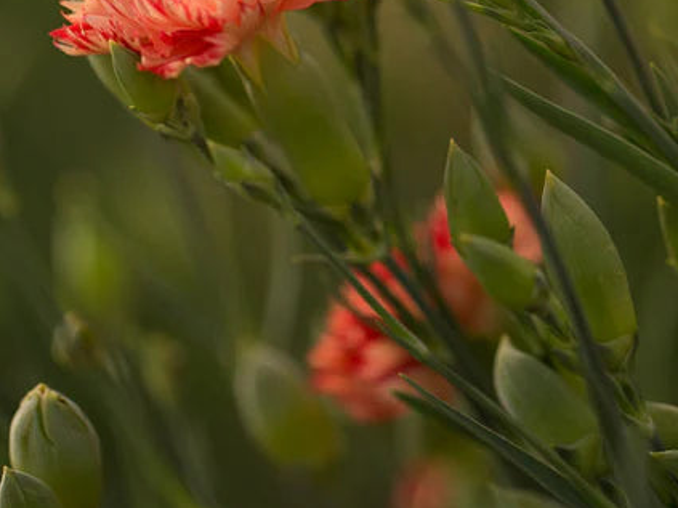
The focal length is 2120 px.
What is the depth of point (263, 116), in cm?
30.8
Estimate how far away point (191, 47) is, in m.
0.29
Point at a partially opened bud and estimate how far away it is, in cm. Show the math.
Pixel: (592, 266)
Endpoints: (550, 172), (627, 354)
Apparent size = sqrt((627 - 550)^2 + (354 - 172)^2) = 198 px
Actual size ≈ 2.7 cm
Depth = focal length * actual size / apparent size = 2120 * 2.7 / 198 = 28.9 cm
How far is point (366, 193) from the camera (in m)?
0.31
